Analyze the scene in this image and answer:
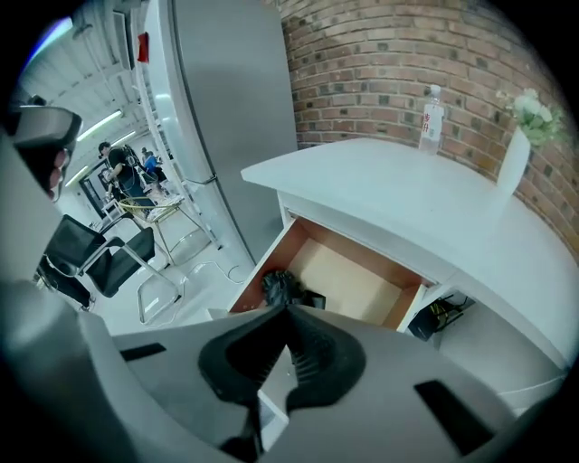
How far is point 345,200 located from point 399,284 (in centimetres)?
24.3

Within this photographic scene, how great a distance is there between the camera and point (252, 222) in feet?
2.175

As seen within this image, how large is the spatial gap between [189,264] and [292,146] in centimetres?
119.0

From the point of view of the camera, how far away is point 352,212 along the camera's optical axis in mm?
124

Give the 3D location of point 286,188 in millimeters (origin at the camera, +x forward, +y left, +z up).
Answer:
(168, 4, 58)

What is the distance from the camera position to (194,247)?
45.41 inches

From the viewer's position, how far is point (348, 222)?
7.03 inches

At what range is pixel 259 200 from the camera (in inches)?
25.20

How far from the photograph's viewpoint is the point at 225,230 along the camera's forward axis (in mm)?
621

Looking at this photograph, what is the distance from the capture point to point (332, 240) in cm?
30.6

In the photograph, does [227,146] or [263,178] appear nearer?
[263,178]

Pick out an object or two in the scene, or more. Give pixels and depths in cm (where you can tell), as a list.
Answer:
- white worktop (408,195)
- drawer (353,276): 29.5 cm
- umbrella (281,288): 27.4 cm

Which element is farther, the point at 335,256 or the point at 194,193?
the point at 194,193

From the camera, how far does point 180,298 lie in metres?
0.767

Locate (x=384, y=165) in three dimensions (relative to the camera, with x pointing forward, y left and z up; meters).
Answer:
(0.195, -0.164, 0.121)

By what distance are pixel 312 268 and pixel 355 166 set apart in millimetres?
249

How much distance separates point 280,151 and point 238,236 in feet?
1.519

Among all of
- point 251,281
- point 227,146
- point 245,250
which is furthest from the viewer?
point 245,250
